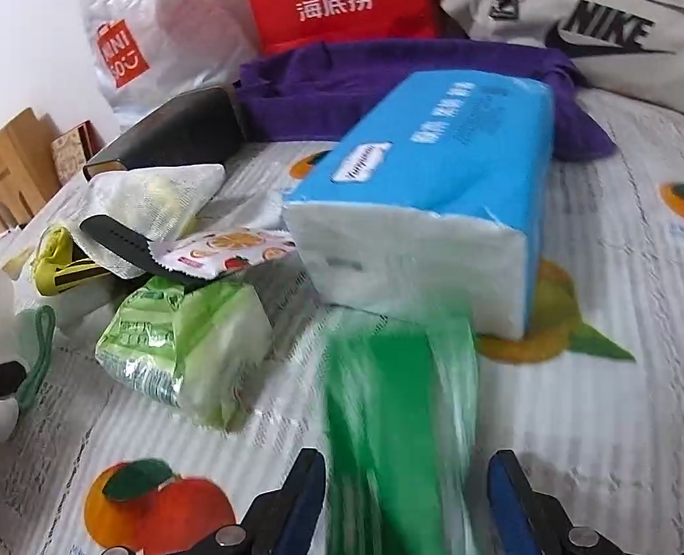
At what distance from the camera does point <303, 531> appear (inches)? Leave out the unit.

3.1

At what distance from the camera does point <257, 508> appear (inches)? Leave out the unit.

3.1

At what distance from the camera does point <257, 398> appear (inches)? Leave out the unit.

5.9

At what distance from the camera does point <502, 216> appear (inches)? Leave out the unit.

4.5

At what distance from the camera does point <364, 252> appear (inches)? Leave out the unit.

5.8

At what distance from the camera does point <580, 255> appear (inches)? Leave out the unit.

6.6

